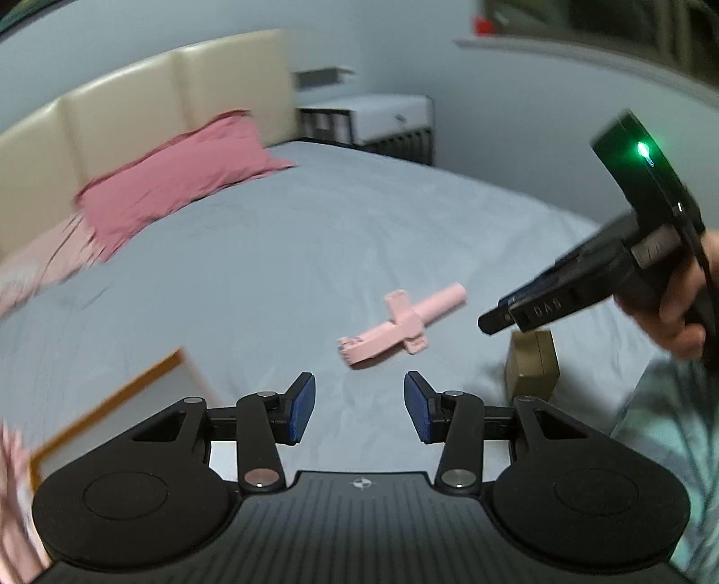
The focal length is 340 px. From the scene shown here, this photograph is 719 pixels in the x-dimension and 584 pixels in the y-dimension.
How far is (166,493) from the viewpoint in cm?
4.8

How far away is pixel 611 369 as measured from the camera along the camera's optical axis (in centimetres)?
32.8

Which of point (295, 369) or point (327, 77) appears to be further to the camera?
point (327, 77)

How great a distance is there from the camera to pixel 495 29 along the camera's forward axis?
1022 millimetres

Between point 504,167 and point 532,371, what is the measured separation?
133.3cm

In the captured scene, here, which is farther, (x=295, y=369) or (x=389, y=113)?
(x=389, y=113)

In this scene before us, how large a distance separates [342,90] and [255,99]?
518 millimetres

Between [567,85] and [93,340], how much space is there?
1.65 meters

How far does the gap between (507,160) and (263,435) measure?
155.0cm

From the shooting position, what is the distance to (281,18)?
1.07m

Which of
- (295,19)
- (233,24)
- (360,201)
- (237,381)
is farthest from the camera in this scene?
(295,19)

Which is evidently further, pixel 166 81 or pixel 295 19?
pixel 295 19

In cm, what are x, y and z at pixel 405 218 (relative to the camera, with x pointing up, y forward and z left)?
(15.9, 66.3, -9.1)

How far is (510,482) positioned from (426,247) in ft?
1.77

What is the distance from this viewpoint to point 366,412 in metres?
0.34

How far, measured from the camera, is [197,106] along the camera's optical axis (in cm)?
102.4

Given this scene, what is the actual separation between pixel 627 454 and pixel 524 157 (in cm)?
150.0

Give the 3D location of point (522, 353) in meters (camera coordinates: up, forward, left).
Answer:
(-0.055, 0.300, -0.159)

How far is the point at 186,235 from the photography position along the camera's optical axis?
0.74 m

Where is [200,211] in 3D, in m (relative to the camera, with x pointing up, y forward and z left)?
(0.239, 0.842, 0.445)

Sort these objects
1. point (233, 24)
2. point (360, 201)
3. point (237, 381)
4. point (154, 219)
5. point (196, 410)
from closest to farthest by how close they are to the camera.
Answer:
point (196, 410), point (237, 381), point (360, 201), point (154, 219), point (233, 24)

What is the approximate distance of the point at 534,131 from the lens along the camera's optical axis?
1143 millimetres

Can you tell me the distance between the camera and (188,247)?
685 millimetres
